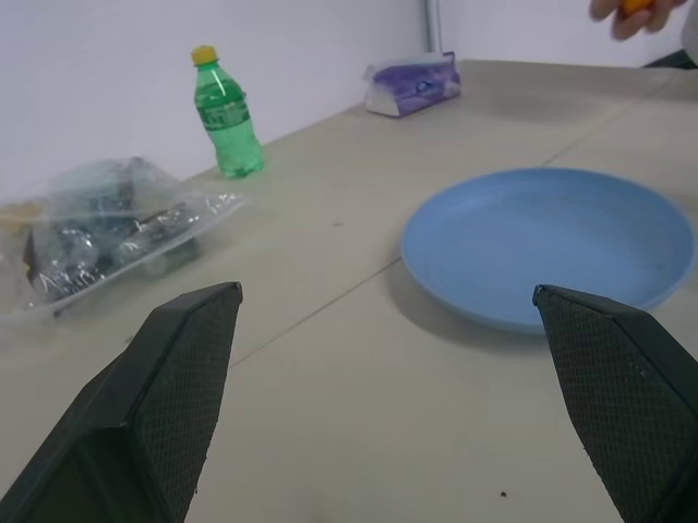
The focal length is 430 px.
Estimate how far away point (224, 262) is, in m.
0.417
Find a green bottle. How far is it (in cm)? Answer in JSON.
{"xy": [219, 98], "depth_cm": 53.8}
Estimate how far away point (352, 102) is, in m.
0.768
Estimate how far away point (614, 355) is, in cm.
7.3
